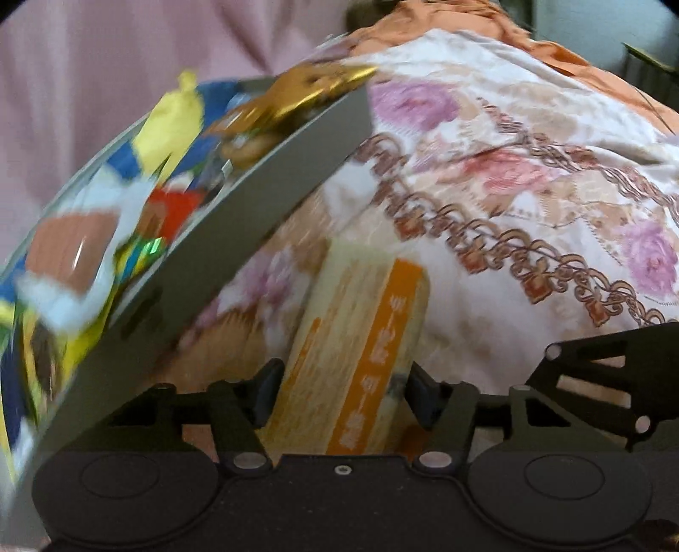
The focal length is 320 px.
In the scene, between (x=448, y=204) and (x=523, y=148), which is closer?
(x=448, y=204)

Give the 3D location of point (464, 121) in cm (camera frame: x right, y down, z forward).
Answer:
(10.5, -14.8, 23.1)

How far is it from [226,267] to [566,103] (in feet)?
1.409

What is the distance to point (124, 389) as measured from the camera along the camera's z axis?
107 mm

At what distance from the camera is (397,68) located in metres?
0.337

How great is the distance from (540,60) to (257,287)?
0.573 meters

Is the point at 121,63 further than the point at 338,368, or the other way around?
the point at 121,63

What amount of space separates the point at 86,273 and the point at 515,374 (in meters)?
0.218

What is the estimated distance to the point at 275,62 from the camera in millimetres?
424

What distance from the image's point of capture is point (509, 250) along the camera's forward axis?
201mm

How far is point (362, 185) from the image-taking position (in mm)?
186

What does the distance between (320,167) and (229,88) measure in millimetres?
153

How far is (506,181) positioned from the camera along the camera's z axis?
230 millimetres

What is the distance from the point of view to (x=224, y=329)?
146mm

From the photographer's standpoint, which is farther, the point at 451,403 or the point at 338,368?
the point at 338,368

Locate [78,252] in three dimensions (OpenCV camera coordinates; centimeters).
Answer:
(-10.2, -1.6, 9.0)

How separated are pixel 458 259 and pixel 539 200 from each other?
9.8cm

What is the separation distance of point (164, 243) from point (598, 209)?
1.023 ft

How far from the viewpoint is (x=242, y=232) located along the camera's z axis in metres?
0.131

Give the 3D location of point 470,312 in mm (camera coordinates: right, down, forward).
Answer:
(80, 13, 187)

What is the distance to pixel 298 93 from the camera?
0.419 feet

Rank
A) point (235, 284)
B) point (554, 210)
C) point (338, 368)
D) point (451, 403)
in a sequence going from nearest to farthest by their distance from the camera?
point (451, 403) < point (338, 368) < point (235, 284) < point (554, 210)

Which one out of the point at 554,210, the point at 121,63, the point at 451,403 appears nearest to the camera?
the point at 451,403
